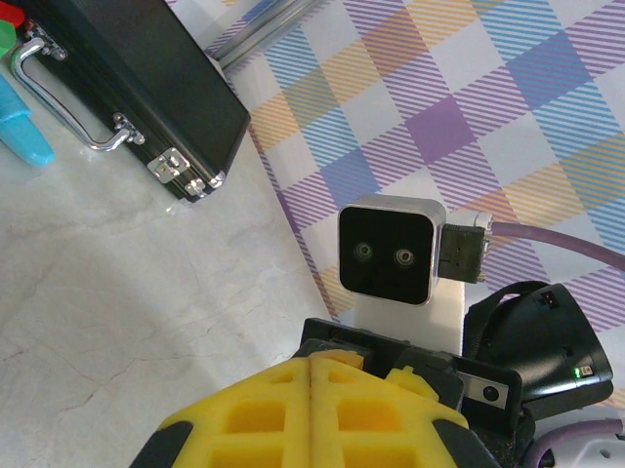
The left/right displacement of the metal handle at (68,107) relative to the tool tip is 8.8 inches to the left.
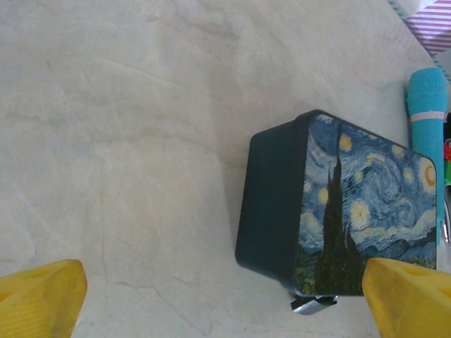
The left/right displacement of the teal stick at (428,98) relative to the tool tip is 10.6 inches to the right.
